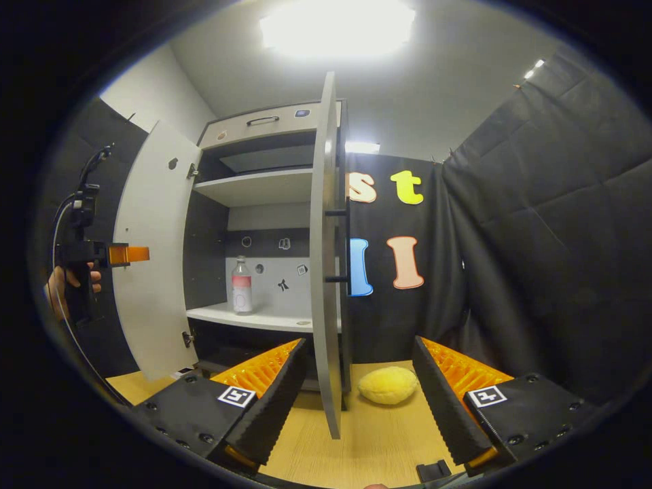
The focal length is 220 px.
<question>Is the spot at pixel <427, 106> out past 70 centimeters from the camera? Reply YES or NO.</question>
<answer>YES.</answer>
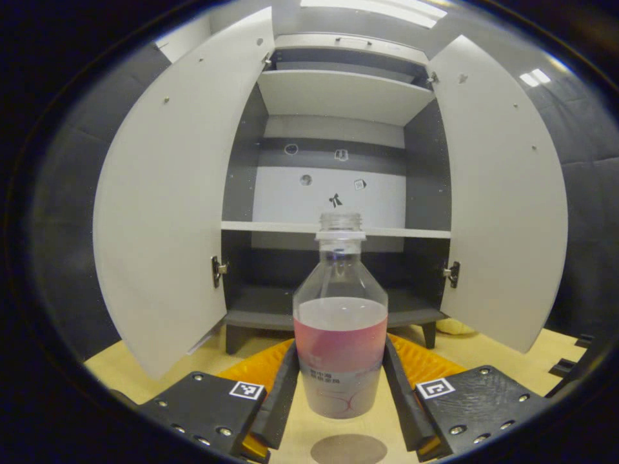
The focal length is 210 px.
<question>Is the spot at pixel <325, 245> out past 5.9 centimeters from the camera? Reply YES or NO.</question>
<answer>YES.</answer>
